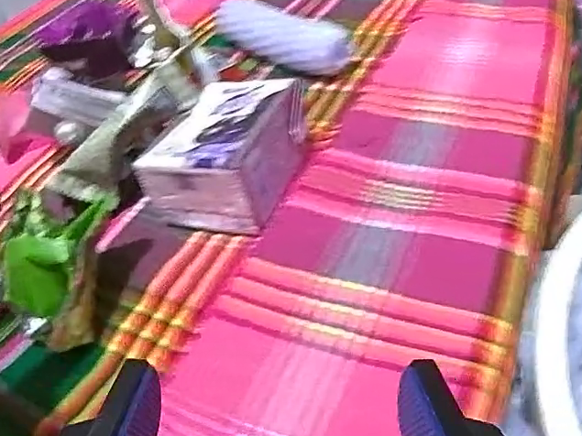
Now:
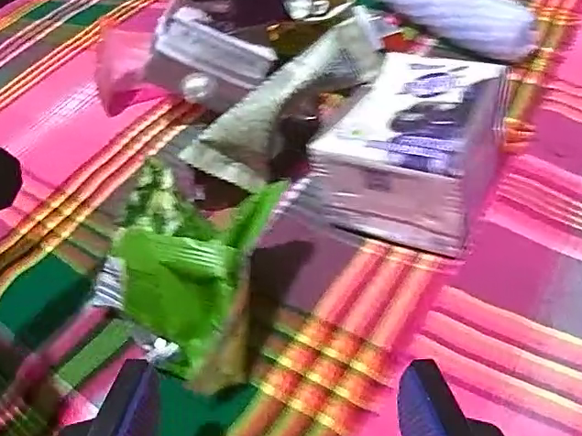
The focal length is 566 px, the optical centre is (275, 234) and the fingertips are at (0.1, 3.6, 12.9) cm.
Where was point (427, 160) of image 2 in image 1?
[213, 160]
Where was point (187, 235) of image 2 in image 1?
[47, 238]
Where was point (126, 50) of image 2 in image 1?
[23, 108]
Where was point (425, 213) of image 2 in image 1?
[223, 202]
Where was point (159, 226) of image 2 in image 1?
[31, 236]
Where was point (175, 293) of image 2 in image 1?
[37, 280]
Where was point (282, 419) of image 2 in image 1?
[120, 366]
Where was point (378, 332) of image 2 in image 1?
[193, 296]
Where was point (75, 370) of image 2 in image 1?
out of view
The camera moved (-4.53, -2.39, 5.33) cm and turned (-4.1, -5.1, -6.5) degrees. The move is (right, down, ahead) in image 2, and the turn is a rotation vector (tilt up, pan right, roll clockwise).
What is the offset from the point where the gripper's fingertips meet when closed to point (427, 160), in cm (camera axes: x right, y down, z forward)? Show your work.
Match in image 1: (213, 160)
Lens distortion: small
Corrected for the turn = (213, 160) rotated by (4.1, 5.1, 6.5) degrees = (274, 115)
Parallax in x = 274 − 427 = -153 px
Pixels from centre = 274 − 275 = -1 px
Depth = (focal length × move right − pixels from centre × move ahead) / parallax = (566 × (-4.53) − (-1) × 5.33) / (-153) = (-2563.98 − (-5.33)) / (-153) = -2558.65 / (-153) = 16.7 cm
Right of the camera = (x − centre x) × depth / focal length = (427 − 275) × 16.7 / 566 = 4.5 cm
Down from the camera = (y − centre y) × depth / focal length = (160 − 234) × 16.7 / 566 = -2.2 cm
Offset = (right, down, depth) − fingertips = (4.5, -2.2, 16.7) − (0.1, 3.6, 12.9) = (4.4, -5.8, 3.8) cm
Is that point where the fingertips would close? no
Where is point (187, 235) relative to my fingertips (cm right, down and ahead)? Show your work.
Match in image 1: (47, 238)
Lens distortion: too large to triangulate
Depth by eye ≈ 17.5 cm
Right of the camera = (x − centre x) × depth / focal length = (187 − 275) × 17.5 / 566 = -2.7 cm
Down from the camera = (y − centre y) × depth / focal length = (235 − 234) × 17.5 / 566 = 0.0 cm
Offset = (right, down, depth) − fingertips = (-2.7, 0.0, 17.5) − (0.1, 3.6, 12.9) = (-2.8, -3.6, 4.6) cm
Is that point where the fingertips would close? no
